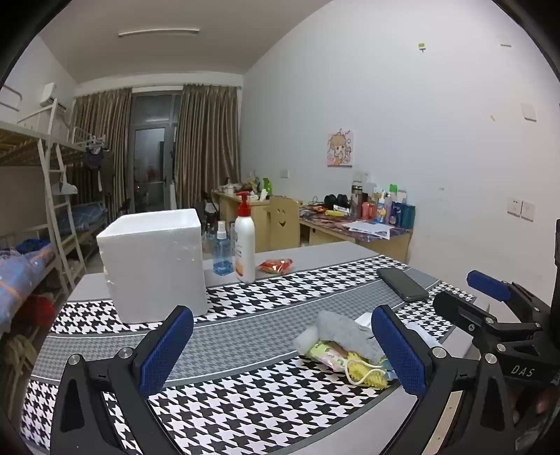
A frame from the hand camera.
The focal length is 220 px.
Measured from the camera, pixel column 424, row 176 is 104.1 centimeters away.
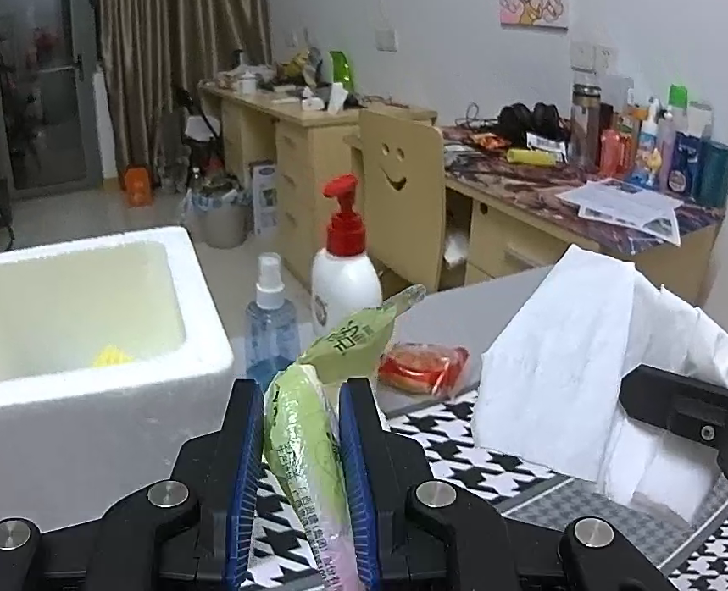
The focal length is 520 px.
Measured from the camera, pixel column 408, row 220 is 126.7 centimeters away.
